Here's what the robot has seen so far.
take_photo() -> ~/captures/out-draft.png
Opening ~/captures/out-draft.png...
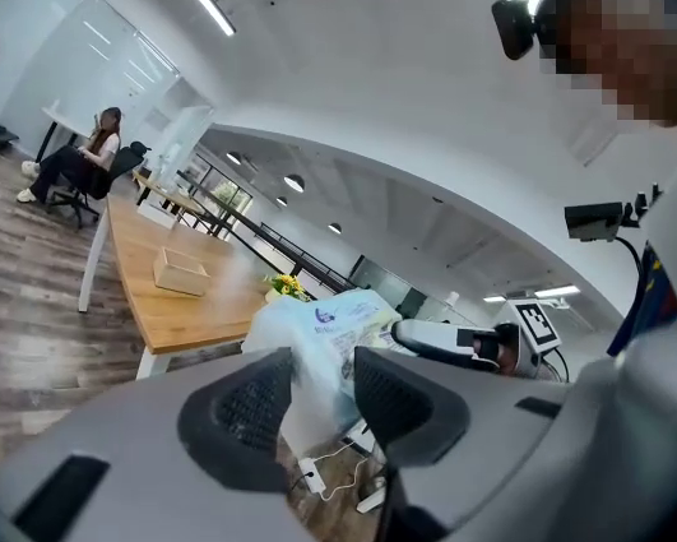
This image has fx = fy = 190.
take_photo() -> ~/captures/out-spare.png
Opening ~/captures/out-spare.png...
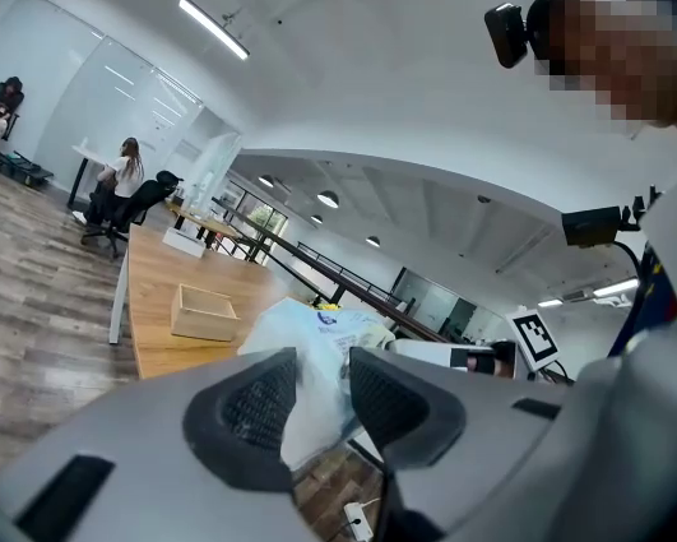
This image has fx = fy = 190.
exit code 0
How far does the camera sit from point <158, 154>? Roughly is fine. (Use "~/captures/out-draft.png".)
239 centimeters

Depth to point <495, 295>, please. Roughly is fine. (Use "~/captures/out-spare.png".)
522 centimeters

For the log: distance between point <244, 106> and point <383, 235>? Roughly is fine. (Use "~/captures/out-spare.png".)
546 centimeters

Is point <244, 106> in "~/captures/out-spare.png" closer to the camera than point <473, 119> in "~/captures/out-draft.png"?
no

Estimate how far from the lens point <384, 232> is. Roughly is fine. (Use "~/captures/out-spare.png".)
657 centimeters

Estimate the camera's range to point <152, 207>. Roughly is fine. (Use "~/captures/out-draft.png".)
71 centimeters

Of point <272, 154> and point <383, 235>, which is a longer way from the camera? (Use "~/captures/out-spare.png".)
point <383, 235>

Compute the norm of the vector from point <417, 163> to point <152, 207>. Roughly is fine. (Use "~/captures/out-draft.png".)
196 centimeters

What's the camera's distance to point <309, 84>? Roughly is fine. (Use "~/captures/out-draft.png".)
204 centimeters

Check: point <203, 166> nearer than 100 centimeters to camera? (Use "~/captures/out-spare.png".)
no

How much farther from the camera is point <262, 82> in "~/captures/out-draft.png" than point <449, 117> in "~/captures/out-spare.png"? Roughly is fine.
105 centimeters

